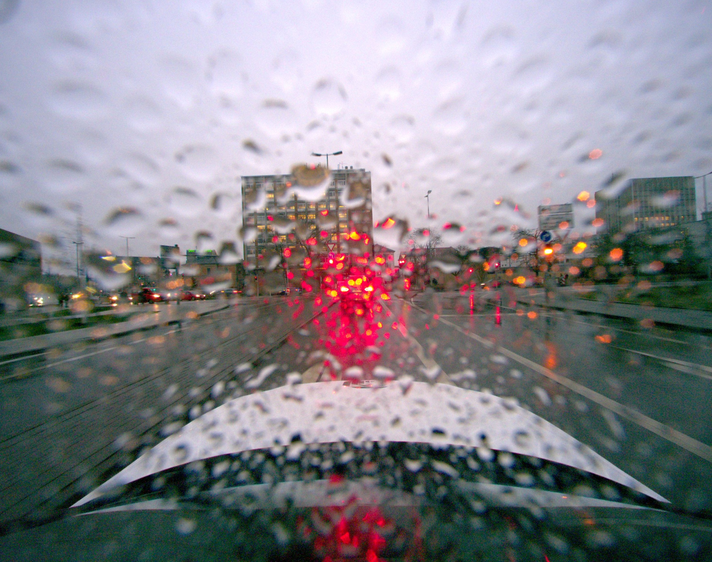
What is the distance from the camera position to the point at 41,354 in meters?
6.86

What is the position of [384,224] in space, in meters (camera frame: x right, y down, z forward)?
(2.18, -5.15, 25.11)

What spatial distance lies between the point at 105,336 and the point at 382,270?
17.2 m

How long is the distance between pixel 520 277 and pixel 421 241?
8.38 metres

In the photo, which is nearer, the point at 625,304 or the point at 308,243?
the point at 625,304

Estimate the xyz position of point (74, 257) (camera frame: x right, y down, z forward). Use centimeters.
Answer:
(-1376, -102, 1278)

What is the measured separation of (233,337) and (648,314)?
1326 centimetres

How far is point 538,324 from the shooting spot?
1455cm

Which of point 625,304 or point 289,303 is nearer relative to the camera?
point 625,304

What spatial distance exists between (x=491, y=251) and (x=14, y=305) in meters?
40.4

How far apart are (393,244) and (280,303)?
67.6ft

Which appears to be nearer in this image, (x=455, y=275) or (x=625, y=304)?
(x=625, y=304)

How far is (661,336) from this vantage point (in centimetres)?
650

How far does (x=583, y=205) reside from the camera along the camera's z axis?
1356cm

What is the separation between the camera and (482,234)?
51.9 feet

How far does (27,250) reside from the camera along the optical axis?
2786 cm

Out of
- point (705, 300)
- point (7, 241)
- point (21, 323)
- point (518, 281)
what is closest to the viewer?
point (705, 300)

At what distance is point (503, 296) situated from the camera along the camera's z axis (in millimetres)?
15497

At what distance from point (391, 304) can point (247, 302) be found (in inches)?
2130

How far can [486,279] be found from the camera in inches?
2515

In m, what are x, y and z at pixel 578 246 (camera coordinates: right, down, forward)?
(11.32, -1.71, 13.87)

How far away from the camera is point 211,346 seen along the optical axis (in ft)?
20.3

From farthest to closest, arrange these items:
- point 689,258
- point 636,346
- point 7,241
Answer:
point 689,258 > point 7,241 > point 636,346
